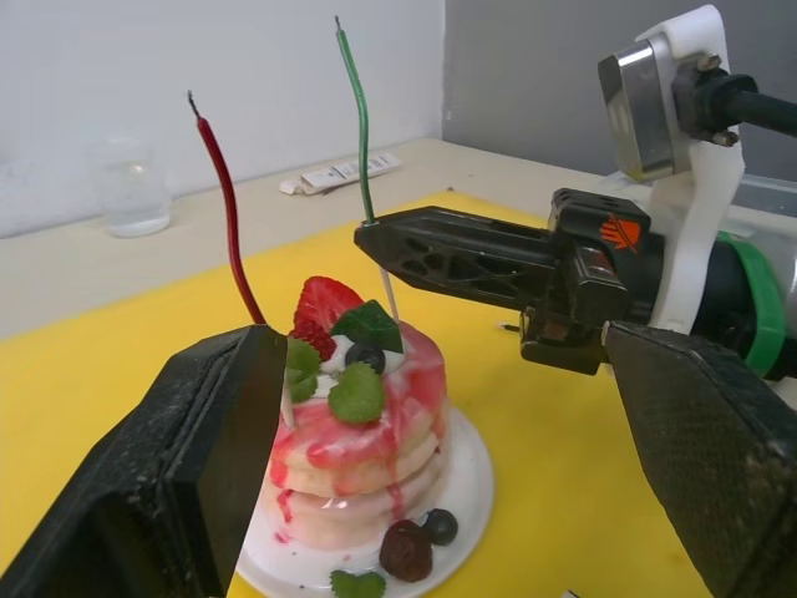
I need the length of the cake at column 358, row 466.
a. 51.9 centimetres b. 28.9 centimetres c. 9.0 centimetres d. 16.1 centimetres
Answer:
c
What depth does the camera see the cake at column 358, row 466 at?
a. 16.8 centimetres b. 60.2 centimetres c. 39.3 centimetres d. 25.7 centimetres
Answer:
a
